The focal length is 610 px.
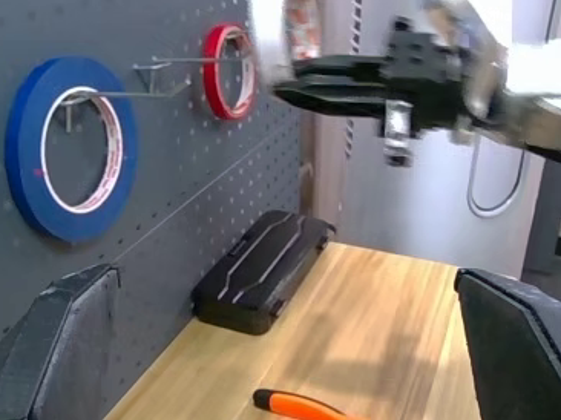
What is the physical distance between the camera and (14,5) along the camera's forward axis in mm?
337

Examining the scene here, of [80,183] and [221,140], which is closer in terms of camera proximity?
[80,183]

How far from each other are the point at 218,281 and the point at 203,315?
37mm

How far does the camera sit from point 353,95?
435 mm

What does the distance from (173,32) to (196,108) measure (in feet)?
0.237

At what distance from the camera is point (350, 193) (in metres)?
1.183

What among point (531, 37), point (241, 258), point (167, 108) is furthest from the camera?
point (531, 37)

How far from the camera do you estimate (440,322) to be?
1.950ft

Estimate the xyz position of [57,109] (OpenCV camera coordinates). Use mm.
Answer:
(-138, -62, 373)

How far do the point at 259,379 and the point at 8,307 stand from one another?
231mm

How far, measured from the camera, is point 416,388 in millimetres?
508

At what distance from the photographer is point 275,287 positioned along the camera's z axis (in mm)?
585

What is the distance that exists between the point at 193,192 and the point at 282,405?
0.682ft

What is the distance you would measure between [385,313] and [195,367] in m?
0.200

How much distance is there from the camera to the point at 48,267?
15.17 inches

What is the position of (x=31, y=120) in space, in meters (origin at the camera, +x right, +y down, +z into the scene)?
(-0.142, -0.051, 0.344)

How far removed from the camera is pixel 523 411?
0.095 m

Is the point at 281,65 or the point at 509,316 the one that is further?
the point at 281,65

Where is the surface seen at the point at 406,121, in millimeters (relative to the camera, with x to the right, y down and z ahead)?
(87, -60, 430)

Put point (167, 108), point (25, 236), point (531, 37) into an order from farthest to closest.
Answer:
point (531, 37) → point (167, 108) → point (25, 236)

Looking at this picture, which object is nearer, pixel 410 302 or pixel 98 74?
pixel 98 74

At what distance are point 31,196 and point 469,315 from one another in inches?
11.62

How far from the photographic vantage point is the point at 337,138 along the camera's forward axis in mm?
1222
